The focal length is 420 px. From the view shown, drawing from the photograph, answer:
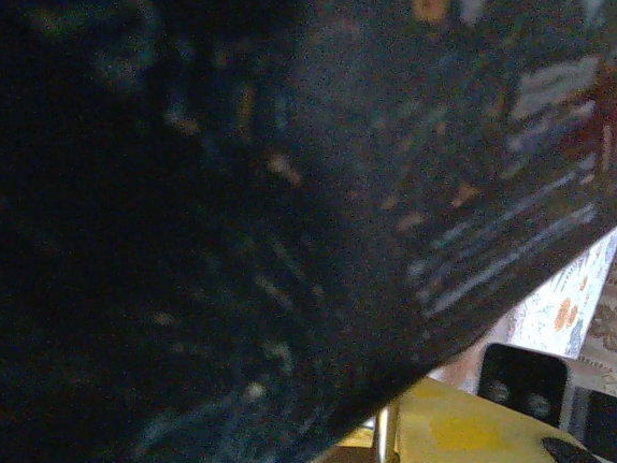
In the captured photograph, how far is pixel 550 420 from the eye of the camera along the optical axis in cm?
15.5

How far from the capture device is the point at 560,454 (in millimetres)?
57

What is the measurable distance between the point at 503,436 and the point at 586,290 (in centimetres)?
50.4

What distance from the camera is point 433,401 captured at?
0.074m

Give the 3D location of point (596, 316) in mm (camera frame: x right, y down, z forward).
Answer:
(401, 118, 563)

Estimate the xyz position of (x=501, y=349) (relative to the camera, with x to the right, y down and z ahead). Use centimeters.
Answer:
(8.6, 5.3, 18.1)

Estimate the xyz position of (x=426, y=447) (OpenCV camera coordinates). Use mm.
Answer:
(18, 32, 61)

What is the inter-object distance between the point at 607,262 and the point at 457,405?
0.561 metres

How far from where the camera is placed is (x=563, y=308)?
43.0 centimetres

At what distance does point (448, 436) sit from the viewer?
2.65 inches

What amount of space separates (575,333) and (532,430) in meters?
0.523

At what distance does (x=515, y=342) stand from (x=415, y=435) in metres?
0.342

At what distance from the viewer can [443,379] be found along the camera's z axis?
0.920 ft

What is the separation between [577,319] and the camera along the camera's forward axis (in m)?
0.478

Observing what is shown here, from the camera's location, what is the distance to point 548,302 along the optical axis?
0.392m

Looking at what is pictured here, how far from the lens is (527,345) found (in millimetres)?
379
